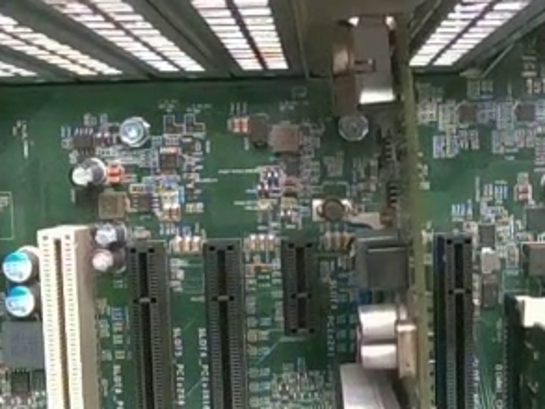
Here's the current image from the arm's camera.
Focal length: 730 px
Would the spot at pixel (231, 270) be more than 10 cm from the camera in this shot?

Yep.

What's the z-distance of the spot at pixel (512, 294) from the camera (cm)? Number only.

19

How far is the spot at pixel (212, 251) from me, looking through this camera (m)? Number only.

0.19

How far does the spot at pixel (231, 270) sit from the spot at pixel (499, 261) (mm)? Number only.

73

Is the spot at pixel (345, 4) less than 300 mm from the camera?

Yep.

